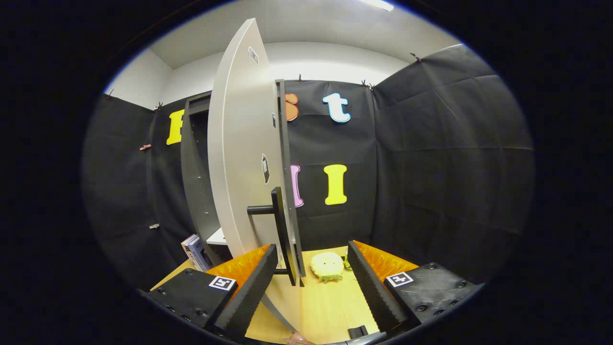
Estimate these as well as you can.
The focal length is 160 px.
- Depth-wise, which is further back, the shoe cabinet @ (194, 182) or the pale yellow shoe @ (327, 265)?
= pale yellow shoe
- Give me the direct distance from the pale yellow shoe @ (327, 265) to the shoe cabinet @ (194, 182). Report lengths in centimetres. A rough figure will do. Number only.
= 68
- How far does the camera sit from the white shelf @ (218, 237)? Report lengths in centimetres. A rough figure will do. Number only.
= 50
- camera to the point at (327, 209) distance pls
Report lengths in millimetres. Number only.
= 1071
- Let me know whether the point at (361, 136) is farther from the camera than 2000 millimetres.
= no
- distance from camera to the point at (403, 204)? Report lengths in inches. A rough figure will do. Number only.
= 34
